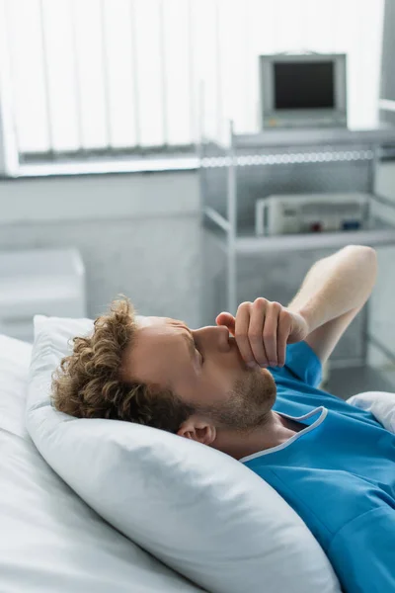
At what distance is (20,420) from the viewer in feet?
3.85

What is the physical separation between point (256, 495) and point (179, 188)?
2.14m

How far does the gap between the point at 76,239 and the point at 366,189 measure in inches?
49.9

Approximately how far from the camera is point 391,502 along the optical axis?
1035 millimetres

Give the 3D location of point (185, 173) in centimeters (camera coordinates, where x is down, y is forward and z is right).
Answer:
(-50, 295, -5)

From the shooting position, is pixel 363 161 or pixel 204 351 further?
pixel 363 161

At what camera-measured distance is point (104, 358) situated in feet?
3.87

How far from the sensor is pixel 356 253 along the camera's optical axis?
164cm

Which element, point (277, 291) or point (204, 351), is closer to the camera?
point (204, 351)

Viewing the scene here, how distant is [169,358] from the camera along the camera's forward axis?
1.18 metres

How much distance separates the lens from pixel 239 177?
3.04 m

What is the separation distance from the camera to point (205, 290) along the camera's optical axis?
3.07 m

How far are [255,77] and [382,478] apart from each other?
218 cm

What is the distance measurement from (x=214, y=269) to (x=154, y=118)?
26.0 inches

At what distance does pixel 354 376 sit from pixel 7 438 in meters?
2.24

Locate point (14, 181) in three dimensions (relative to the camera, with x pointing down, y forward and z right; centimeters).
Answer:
(-45, 281, -71)

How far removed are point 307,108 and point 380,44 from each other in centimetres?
60

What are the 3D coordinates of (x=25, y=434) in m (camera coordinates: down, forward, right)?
(0.22, 1.14, -0.27)

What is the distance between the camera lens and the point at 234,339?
1.25 m

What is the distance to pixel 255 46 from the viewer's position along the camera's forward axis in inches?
115
